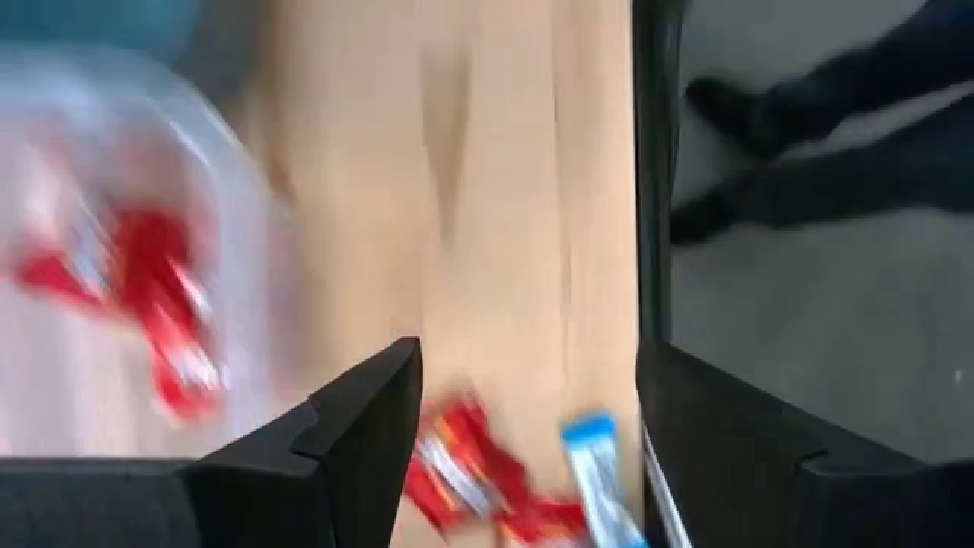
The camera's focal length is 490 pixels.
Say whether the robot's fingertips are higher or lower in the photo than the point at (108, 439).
higher
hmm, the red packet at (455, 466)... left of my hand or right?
left
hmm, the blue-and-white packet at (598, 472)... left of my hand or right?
right
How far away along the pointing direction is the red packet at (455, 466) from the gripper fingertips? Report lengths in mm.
about 161 millimeters
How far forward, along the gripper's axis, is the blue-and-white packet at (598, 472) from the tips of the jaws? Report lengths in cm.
about 16.3 centimeters
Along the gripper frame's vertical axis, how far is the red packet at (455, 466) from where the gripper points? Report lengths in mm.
down 168 millimeters
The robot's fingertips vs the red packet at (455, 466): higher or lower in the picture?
higher
